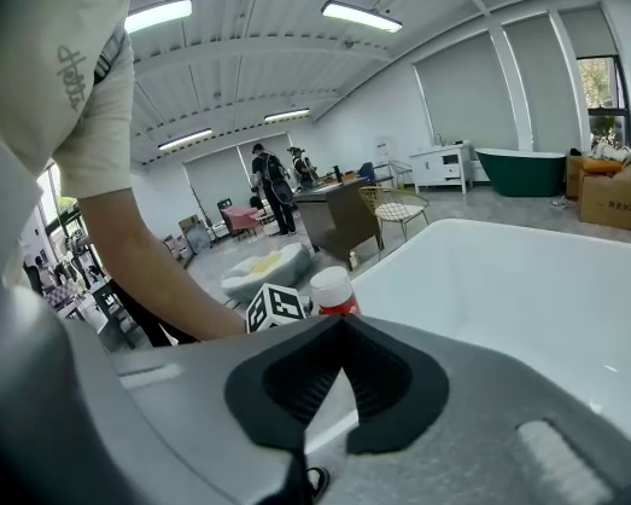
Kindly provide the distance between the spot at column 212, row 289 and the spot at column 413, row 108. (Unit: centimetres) I'd say 453 centimetres.
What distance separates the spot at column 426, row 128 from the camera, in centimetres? 248 centimetres.
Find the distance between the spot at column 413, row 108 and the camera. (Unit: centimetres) 246 centimetres from the camera.
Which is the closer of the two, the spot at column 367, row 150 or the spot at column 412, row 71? That would be the spot at column 412, row 71.
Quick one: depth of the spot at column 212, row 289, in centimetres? Roughly 246 centimetres.
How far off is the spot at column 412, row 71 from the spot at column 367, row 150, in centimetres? Around 206 centimetres.
